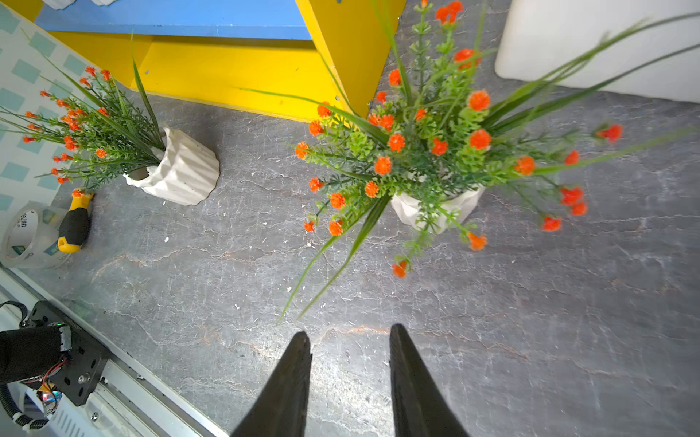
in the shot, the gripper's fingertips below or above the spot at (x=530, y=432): above
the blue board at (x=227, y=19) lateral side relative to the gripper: left
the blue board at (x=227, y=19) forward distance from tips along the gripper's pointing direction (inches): 8.5
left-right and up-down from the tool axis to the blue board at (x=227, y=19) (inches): 4.4 to the left and 5.4 up
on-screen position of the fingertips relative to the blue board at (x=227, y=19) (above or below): below
